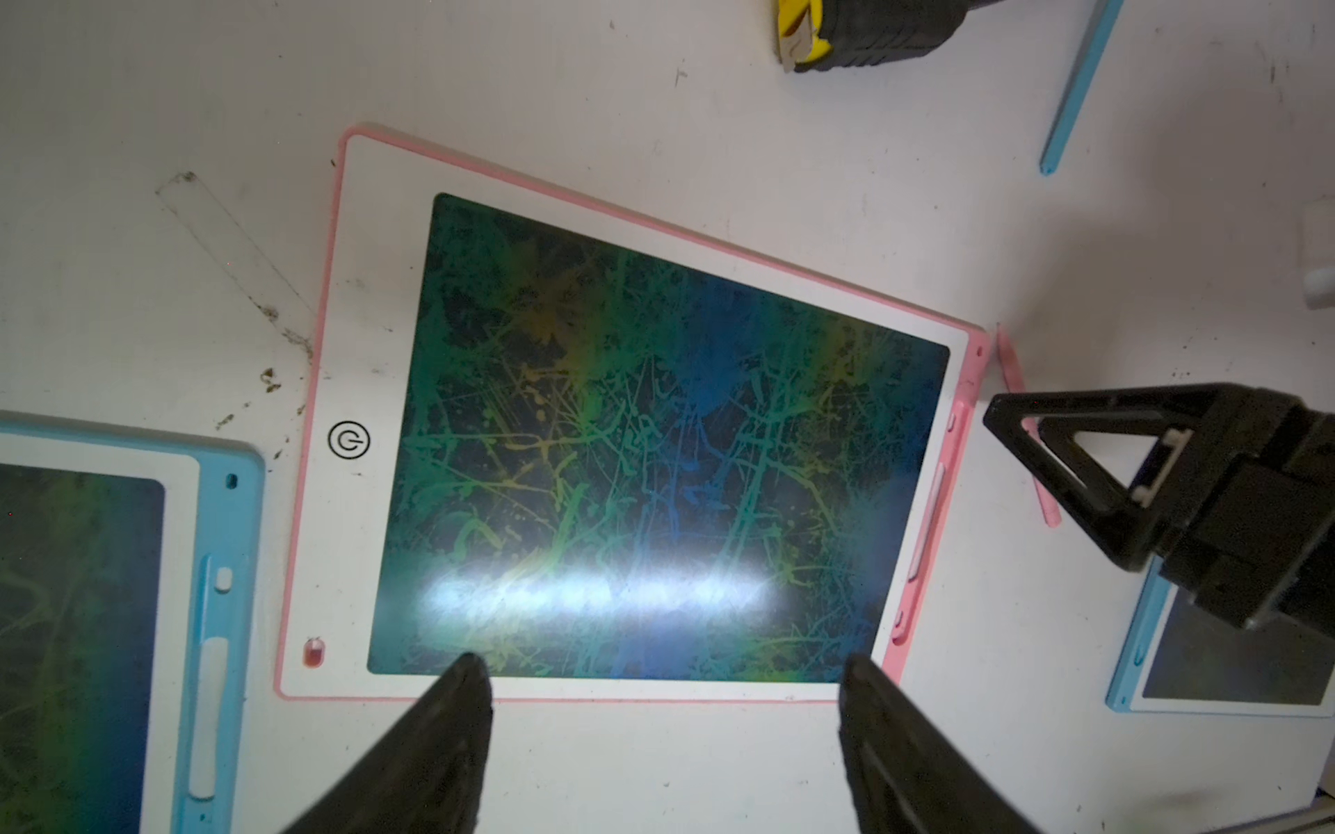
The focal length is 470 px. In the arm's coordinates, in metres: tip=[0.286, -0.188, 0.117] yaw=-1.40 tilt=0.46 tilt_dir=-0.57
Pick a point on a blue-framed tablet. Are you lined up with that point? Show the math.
Blue-framed tablet: at (127, 516)
Going straight down, the gripper lands at: (584, 511)
Gap right in the picture ~ -0.146 m
Gap up in the picture ~ 0.013 m
Picture right, in the arm's axes = (cos(yaw), sin(yaw)) = (cos(-1.40), sin(-1.40)) = (0.170, -0.985)
Picture up, in the arm's axes = (-sin(yaw), cos(yaw)) = (0.985, 0.170)
Move = gap right * picture right + gap up * picture up = -0.146 * (0.170, -0.985) + 0.013 * (0.985, 0.170) = (-0.012, 0.146) m
Target = tip + move = (0.286, -0.188) + (-0.012, 0.146) = (0.274, -0.042) m
Distance to move = sqrt((-0.012)**2 + 0.146**2) = 0.146 m
Lined up (within 0.02 m)? 0.146 >= 0.02, so no
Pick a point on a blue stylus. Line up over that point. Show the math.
Blue stylus: at (1078, 99)
Going straight down, the gripper lands at: (584, 511)
Gap right in the picture ~ 0.246 m
Gap up in the picture ~ 0.176 m
Picture right, in the arm's axes = (cos(yaw), sin(yaw)) = (cos(-1.40), sin(-1.40)) = (0.170, -0.985)
Picture up, in the arm's axes = (-sin(yaw), cos(yaw)) = (0.985, 0.170)
Move = gap right * picture right + gap up * picture up = 0.246 * (0.170, -0.985) + 0.176 * (0.985, 0.170) = (0.215, -0.212) m
Target = tip + move = (0.286, -0.188) + (0.215, -0.212) = (0.501, -0.400) m
Distance to move = sqrt(0.215**2 + (-0.212)**2) = 0.302 m
Lined up before moving (within 0.02 m)? 0.302 >= 0.02, so no
